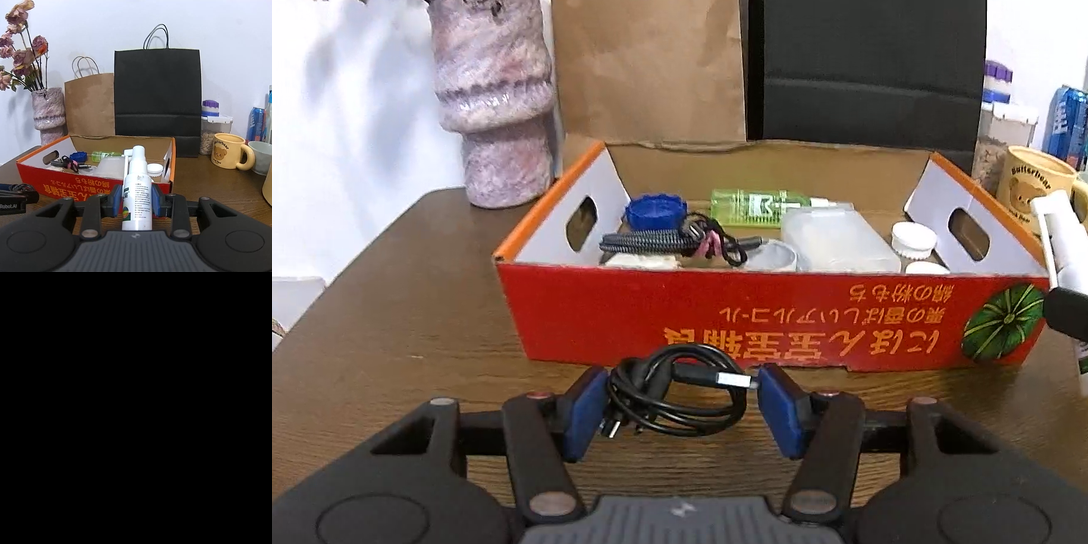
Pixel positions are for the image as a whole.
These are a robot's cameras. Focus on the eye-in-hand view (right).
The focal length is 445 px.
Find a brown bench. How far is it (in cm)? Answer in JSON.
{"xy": [390, 320], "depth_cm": 28.9}
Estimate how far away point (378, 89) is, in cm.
48.3
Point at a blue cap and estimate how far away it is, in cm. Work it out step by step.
Location: (655, 212)
Edge pixels: (624, 213), (687, 210)
Span in pixels = √((687 − 624)² + (213 − 210)²) = 63 px
True span ≈ 5.5 cm
Distance from the camera = focal length × true span ÷ span in pixels = 445 × 5.5 ÷ 63 = 38.8 cm
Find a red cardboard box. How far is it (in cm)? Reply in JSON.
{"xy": [746, 314], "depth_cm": 21.7}
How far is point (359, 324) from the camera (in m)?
0.284
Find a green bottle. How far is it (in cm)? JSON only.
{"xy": [749, 209], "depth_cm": 37.7}
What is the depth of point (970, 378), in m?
0.223
